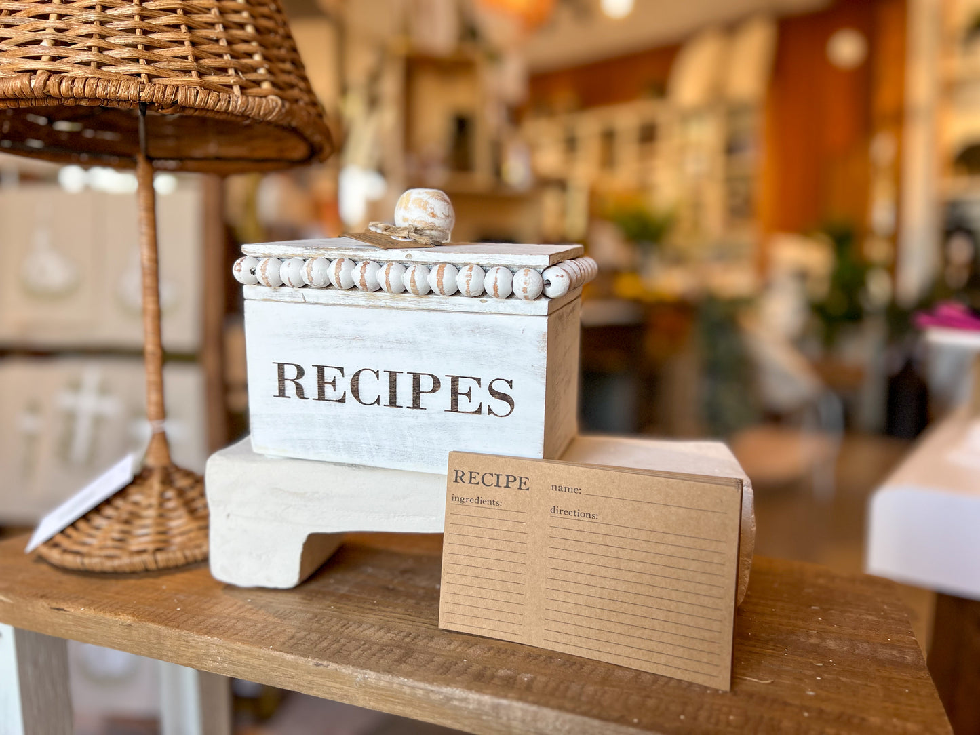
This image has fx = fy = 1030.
| the distressed white wood lid at pixel (416, 275) distance from lens | 53 centimetres |
| range to the kraft recipe card | 51 centimetres |
| the white wooden recipe box at pixel (412, 349) camera depth | 55 centimetres |
